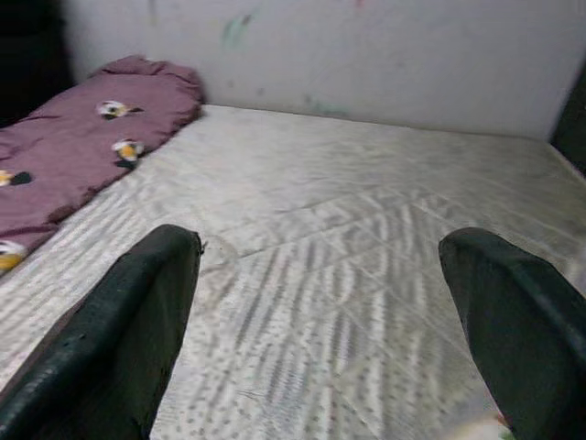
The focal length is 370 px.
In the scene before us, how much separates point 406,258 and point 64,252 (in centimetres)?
63.6

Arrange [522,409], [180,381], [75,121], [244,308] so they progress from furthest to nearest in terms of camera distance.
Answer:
1. [75,121]
2. [244,308]
3. [180,381]
4. [522,409]

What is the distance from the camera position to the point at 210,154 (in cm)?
103.4

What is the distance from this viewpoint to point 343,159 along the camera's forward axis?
103.9 centimetres

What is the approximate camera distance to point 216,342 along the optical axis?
20.95 inches

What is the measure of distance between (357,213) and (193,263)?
0.744m

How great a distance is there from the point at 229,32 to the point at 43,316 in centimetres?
105.9

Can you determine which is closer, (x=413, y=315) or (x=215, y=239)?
(x=413, y=315)

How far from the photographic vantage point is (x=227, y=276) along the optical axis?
644 mm

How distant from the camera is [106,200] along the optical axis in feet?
2.734

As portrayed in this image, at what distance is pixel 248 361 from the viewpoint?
1.664 ft

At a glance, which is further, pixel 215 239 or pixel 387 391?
pixel 215 239

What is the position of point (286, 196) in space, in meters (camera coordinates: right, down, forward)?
(-0.015, -0.050, 0.867)

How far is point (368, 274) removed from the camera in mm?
662

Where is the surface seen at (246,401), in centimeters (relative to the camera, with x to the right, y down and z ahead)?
(-5.7, 22.7, 46.2)

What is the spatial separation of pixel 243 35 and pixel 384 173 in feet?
2.316

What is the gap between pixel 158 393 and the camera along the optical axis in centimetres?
7.8

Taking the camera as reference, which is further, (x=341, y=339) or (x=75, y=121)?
(x=75, y=121)

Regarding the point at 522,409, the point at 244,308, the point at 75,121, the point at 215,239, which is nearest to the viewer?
the point at 522,409

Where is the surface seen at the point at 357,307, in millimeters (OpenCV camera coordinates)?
(104, 143, 597)

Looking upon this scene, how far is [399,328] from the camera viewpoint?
566mm

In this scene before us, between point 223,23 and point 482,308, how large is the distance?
4.509 ft

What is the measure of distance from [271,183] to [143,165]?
0.348m
